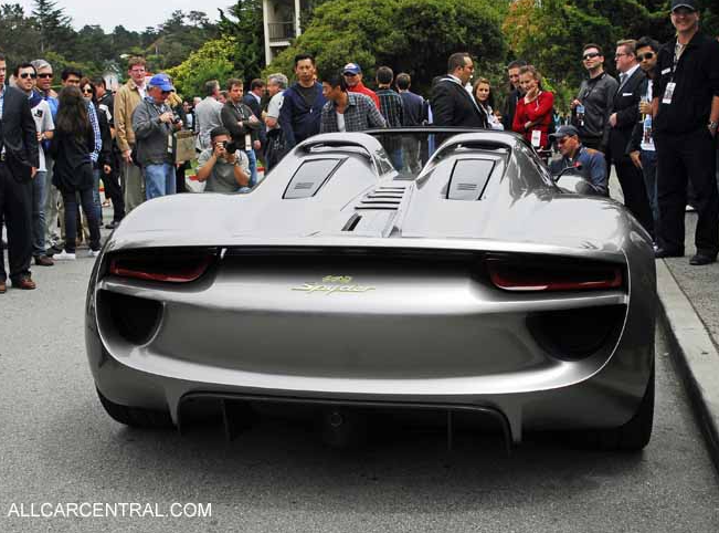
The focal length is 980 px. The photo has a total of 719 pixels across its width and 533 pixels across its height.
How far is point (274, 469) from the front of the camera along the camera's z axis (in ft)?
12.3

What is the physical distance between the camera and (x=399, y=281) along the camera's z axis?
3267mm

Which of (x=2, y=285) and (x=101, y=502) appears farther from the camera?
(x=2, y=285)

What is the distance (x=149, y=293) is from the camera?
3.47 m

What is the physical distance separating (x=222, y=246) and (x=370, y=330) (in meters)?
0.61

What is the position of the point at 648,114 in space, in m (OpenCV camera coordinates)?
(2.66, -1.40, 8.98)

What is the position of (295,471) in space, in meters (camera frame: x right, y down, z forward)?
(-0.24, 0.78, 3.73)

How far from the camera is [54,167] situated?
1039 centimetres

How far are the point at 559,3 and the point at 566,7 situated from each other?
136 inches

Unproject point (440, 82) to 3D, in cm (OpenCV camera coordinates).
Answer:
(77, -176, 936)

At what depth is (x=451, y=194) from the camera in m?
3.89

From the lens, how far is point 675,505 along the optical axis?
339cm

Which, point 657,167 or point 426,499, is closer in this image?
point 426,499

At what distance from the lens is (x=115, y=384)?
3600 millimetres

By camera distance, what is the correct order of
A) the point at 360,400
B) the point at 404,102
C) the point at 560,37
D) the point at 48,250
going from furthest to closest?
the point at 560,37, the point at 404,102, the point at 48,250, the point at 360,400

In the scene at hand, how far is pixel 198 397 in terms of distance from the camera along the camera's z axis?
3365 mm

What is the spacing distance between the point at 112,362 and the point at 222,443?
705 millimetres

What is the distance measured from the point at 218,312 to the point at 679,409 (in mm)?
2368

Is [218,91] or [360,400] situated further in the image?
[218,91]

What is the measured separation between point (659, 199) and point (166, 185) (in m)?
6.04

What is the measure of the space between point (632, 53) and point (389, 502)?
753 centimetres

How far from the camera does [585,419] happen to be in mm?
3347

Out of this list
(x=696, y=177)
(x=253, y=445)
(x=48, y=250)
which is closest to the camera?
(x=253, y=445)
